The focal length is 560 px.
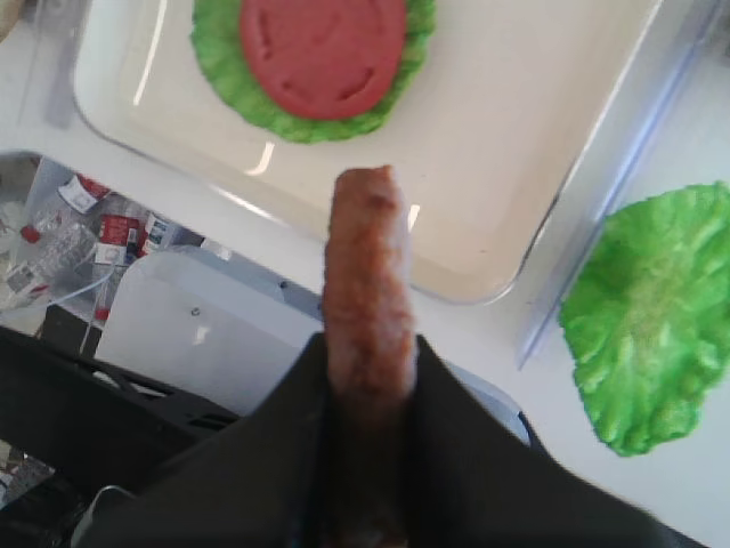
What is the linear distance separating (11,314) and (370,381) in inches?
45.87

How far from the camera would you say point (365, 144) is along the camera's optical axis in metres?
0.29

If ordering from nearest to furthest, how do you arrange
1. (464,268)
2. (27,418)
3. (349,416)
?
(349,416)
(464,268)
(27,418)

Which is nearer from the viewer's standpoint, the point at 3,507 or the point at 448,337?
the point at 448,337

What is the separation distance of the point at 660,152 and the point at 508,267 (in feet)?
0.29

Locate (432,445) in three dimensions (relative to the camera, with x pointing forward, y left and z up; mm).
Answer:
(76, -9, -26)

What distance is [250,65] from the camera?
27.1 centimetres

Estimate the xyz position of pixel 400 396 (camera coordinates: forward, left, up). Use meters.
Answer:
(0.091, -0.005, -0.023)

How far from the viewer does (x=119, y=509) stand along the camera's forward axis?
0.06 metres

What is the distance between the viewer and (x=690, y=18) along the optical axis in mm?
252

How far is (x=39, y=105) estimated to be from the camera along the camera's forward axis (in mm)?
336

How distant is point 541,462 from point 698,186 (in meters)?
0.21

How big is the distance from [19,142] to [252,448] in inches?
13.78

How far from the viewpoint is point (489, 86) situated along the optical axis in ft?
0.90

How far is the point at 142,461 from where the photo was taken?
0.43m

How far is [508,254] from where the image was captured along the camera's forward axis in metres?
0.29

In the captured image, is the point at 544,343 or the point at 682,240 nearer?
the point at 682,240

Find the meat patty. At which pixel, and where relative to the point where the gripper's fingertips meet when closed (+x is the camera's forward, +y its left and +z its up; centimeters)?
[367, 284], offset (-3.1, 0.0, 2.0)
